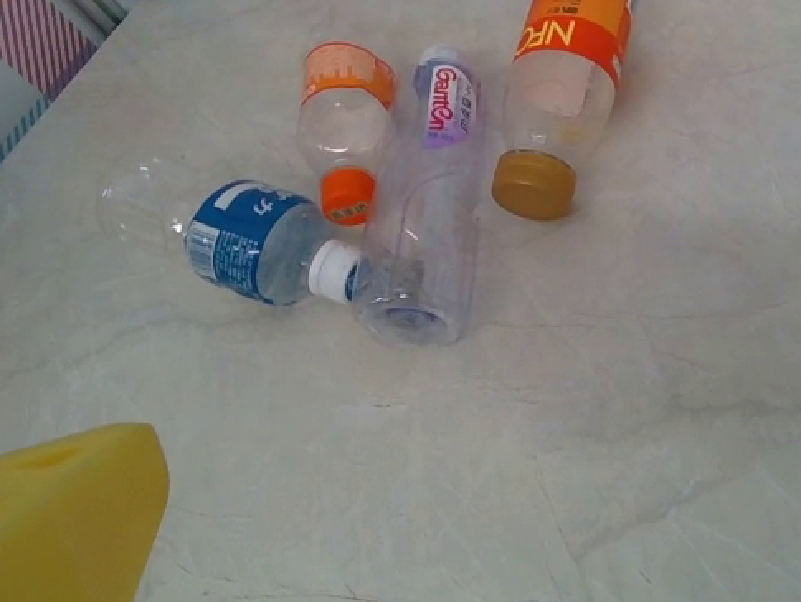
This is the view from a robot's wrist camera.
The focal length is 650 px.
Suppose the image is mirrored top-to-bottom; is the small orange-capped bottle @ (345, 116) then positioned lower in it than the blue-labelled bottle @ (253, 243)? Yes
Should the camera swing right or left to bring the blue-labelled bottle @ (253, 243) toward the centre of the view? Left
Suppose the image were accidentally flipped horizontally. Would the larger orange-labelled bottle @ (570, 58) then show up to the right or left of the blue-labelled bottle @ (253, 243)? Left
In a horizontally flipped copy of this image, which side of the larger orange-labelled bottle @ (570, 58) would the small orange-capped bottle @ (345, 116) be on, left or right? Right
